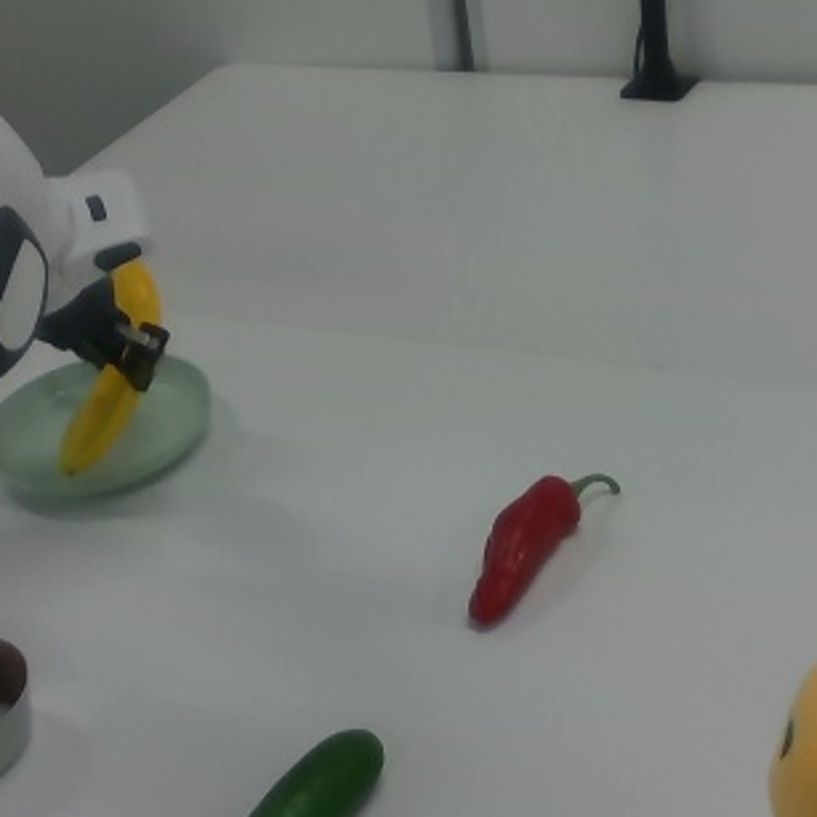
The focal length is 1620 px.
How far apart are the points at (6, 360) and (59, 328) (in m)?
0.145
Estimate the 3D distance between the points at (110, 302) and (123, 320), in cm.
2.4
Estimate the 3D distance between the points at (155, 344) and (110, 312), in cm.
4.2
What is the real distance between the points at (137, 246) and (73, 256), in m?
0.046
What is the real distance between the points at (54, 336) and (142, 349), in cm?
6.7
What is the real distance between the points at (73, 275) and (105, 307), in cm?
7.0
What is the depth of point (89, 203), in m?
1.109
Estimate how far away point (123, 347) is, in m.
1.234
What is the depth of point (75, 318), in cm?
114.6
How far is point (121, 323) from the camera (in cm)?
119.3
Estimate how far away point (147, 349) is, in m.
1.192
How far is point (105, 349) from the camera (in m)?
1.215
